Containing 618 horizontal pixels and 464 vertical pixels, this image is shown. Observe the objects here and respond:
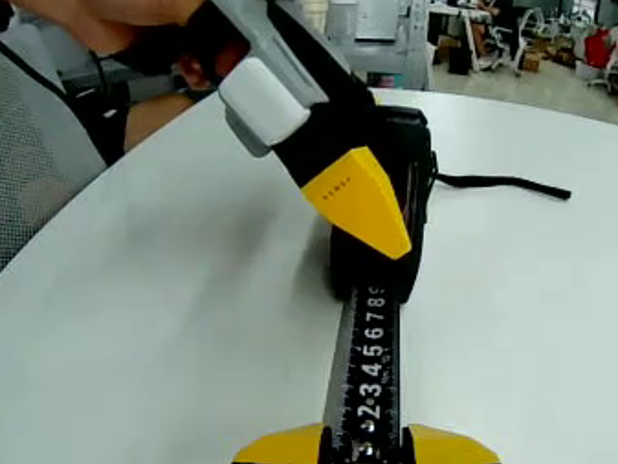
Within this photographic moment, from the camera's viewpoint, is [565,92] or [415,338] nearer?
[415,338]

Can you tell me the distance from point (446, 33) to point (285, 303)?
424.2 centimetres

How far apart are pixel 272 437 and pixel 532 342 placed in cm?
13.6

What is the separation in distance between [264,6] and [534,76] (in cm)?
482.8

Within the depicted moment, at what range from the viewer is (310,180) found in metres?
0.16

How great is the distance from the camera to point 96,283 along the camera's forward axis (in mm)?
214

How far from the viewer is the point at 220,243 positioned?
239 mm

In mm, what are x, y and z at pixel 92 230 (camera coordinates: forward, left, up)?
(263, 166, 3)

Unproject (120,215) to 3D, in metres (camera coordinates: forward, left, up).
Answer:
(0.276, 0.147, 0.013)

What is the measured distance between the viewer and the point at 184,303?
198mm

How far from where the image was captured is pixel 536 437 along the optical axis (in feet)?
0.39

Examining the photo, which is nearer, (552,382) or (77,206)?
(552,382)

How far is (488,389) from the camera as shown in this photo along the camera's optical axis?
142 mm

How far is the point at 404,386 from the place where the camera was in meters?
0.15

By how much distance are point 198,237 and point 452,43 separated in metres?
4.14

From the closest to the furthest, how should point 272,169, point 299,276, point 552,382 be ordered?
point 552,382 < point 299,276 < point 272,169

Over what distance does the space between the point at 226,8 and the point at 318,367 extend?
155mm

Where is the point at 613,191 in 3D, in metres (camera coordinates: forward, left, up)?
(0.270, -0.272, 0.040)

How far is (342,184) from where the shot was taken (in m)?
0.15

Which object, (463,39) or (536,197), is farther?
(463,39)

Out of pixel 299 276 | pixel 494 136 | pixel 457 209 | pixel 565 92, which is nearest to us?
pixel 299 276

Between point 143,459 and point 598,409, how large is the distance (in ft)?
0.64

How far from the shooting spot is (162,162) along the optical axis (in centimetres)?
34.9
